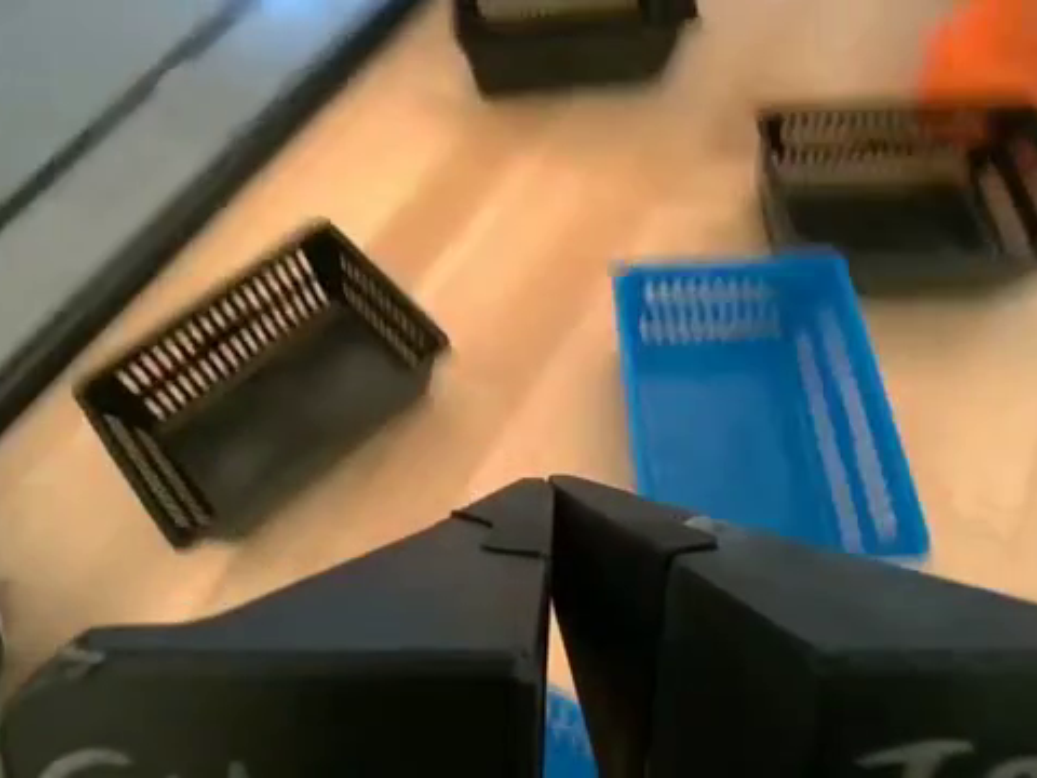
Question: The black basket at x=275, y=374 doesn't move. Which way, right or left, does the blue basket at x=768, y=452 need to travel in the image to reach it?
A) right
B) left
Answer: B

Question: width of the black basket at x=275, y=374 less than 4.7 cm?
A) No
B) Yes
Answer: A

